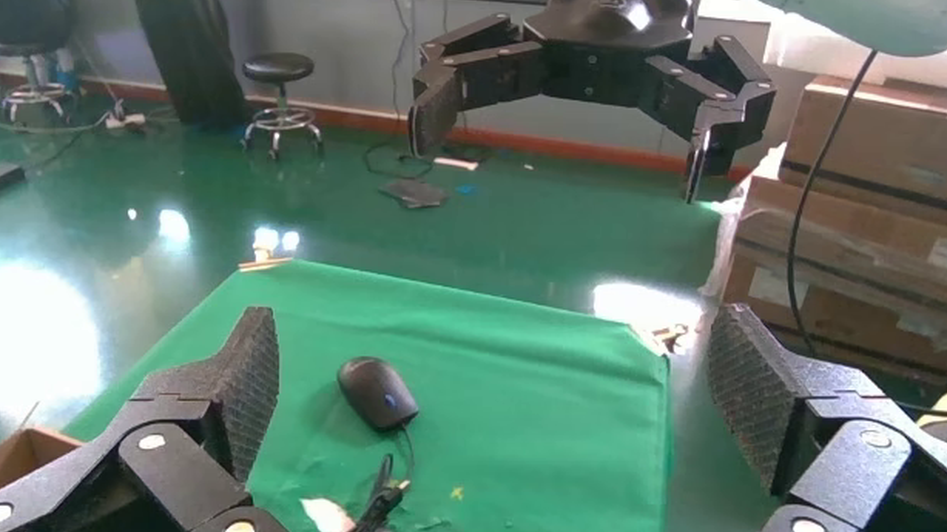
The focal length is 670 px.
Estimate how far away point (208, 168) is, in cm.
295.7
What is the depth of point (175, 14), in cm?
291.5
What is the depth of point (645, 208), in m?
2.813
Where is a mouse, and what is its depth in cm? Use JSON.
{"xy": [377, 390], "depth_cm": 69.5}
